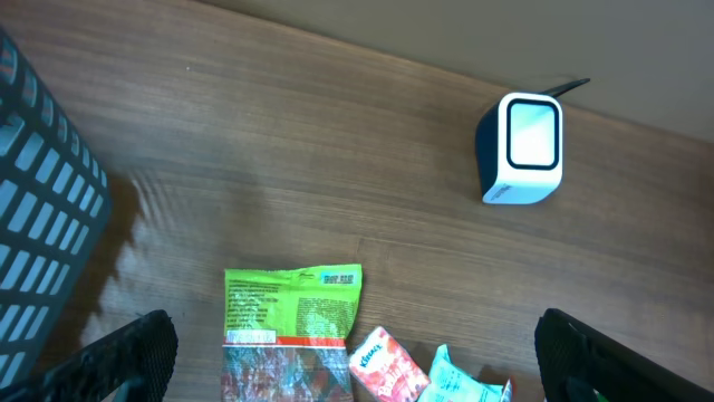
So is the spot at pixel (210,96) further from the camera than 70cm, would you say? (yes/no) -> No
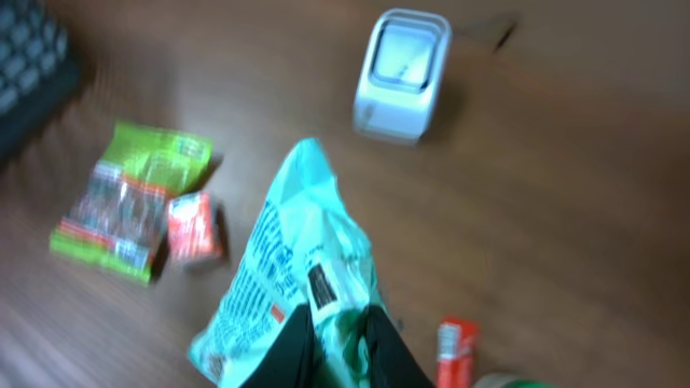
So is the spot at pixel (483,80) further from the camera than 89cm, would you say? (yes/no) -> No
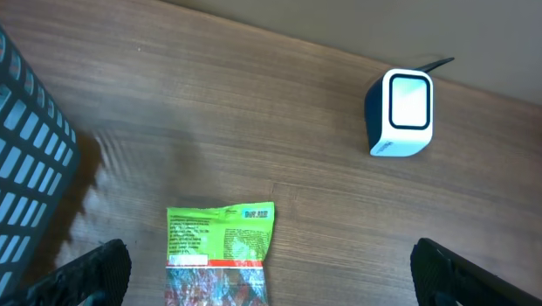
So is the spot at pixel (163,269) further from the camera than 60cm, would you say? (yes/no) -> No
